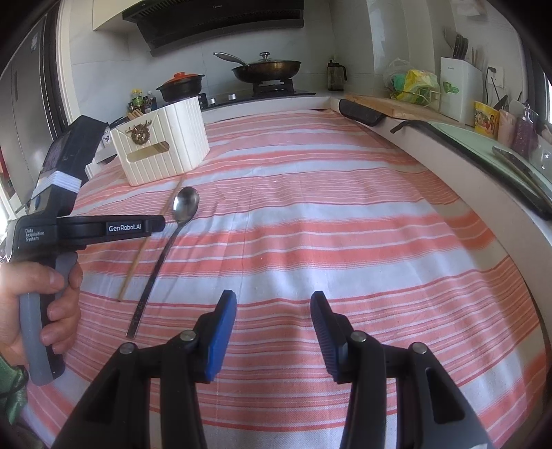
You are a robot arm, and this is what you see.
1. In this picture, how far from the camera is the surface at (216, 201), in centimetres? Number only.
24.7
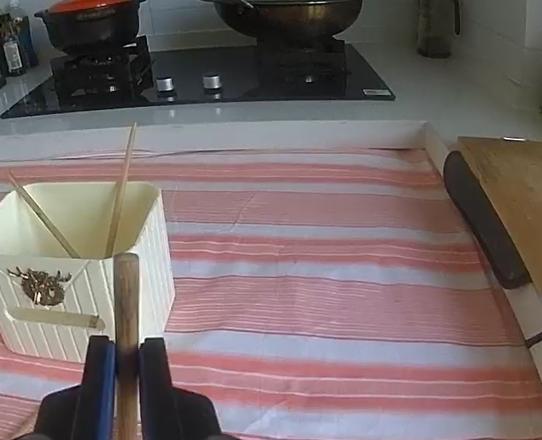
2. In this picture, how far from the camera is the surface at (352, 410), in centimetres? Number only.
38.3
